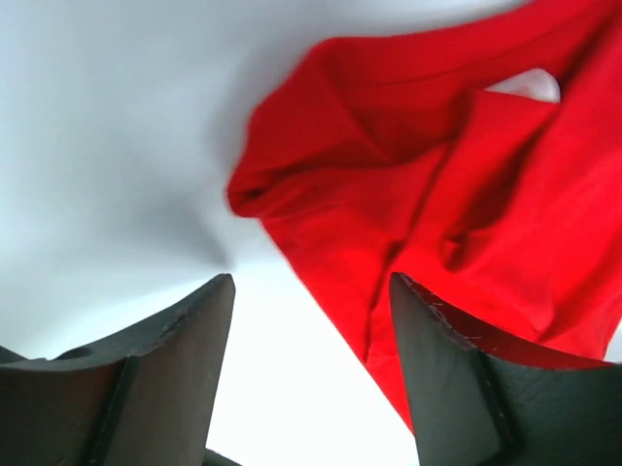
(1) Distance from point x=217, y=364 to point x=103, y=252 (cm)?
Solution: roughly 6.3 centimetres
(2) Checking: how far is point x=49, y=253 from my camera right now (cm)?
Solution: 13.4 centimetres from the camera.
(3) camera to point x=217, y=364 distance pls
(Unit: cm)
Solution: Maybe 12.3 centimetres.
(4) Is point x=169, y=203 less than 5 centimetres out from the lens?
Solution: No
